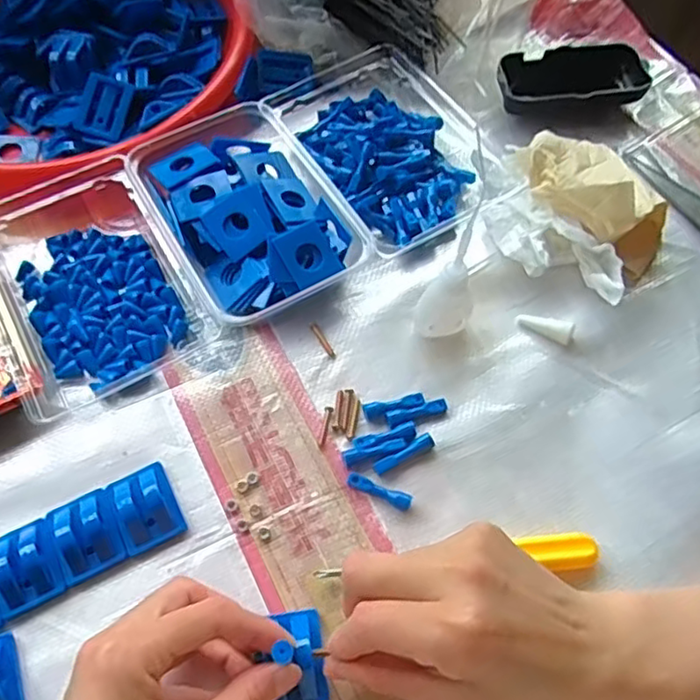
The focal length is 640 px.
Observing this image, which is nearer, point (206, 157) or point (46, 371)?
point (46, 371)

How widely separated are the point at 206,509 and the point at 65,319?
0.16 m

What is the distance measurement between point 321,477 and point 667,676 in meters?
0.19

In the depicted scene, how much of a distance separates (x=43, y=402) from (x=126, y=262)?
0.388 ft

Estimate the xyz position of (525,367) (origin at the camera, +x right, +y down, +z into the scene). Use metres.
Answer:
(0.109, 0.011, 0.405)

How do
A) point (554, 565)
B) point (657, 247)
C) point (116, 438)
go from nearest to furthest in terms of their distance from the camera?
point (554, 565)
point (116, 438)
point (657, 247)

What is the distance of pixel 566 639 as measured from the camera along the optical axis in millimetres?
271

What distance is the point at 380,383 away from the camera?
1.304 ft

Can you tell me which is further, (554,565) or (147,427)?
(147,427)

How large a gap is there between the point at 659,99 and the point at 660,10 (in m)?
0.96

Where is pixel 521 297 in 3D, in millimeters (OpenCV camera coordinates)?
(114, -35, 435)

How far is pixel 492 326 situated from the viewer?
16.68 inches

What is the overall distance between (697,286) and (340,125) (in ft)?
0.90

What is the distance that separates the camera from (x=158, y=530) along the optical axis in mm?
349

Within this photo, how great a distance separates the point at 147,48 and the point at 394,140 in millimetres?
208

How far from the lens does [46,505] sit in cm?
35.8

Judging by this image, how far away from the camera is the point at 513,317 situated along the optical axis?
0.43 metres

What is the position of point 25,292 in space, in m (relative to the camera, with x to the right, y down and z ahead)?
(-0.220, -0.039, 0.428)

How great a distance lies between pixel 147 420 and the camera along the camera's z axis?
0.39 metres

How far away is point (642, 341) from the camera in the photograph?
0.41 m

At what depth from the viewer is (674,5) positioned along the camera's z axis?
1.27 m

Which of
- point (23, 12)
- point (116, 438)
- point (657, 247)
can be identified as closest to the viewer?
point (116, 438)
